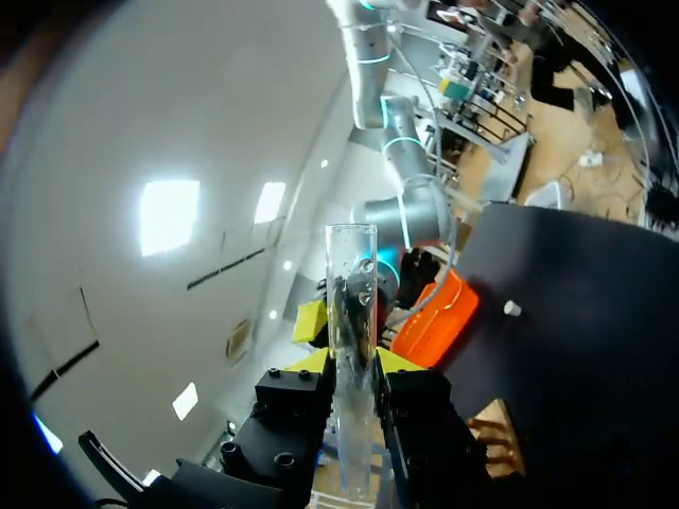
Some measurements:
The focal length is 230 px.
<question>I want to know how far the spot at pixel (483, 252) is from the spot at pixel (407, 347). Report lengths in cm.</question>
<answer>approx 35 cm</answer>
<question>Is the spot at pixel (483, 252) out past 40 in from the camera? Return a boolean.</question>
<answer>false</answer>
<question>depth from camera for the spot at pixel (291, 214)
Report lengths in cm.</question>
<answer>390 cm.</answer>
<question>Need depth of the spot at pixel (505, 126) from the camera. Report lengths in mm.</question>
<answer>2060 mm from the camera.</answer>
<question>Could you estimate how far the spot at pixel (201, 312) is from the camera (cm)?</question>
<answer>241 cm.</answer>
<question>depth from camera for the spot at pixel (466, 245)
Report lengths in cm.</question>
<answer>Maybe 65 cm.</answer>
